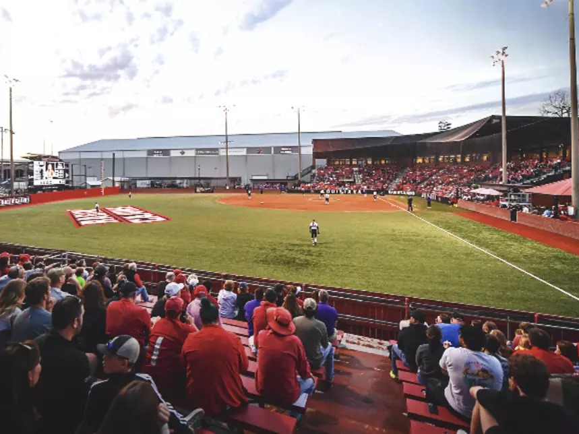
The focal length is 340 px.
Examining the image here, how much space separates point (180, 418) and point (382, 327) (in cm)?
645

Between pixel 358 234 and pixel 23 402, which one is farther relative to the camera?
pixel 358 234

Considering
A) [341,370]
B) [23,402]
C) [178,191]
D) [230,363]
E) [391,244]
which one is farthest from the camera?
[178,191]

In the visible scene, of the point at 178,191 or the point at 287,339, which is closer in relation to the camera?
the point at 287,339

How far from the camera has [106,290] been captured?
7073mm

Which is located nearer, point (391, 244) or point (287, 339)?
point (287, 339)

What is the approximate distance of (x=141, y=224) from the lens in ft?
89.8

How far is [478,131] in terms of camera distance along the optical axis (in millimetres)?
37871

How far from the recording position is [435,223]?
26897 mm

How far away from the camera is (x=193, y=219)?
2968 centimetres

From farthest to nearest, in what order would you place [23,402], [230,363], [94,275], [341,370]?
[94,275] → [341,370] → [230,363] → [23,402]

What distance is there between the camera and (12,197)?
41568mm

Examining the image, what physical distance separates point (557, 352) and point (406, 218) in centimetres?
2657

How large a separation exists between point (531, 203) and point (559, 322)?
2789 cm

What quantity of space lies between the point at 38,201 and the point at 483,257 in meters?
53.3

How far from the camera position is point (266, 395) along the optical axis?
416cm

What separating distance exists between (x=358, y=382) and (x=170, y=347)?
3.23 m

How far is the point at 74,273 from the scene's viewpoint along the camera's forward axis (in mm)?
8553

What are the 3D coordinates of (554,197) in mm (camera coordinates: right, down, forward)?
(24119, -1741, 30438)

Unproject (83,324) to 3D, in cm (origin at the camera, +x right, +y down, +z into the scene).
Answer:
(-286, 149, 480)

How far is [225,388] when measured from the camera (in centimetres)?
372

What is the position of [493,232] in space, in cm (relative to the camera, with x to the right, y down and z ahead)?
(1373, 103, 2264)

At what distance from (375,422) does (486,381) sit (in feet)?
5.11
